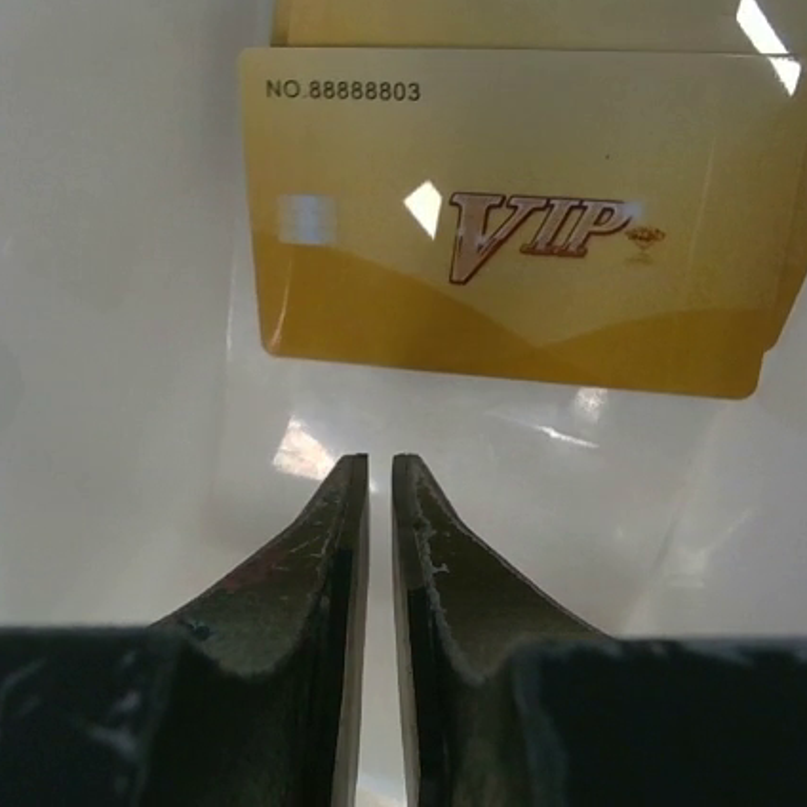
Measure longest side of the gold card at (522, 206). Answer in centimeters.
7.8 cm
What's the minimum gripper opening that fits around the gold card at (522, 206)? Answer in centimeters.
4.7 cm
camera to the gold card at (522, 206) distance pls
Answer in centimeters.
11.8 cm
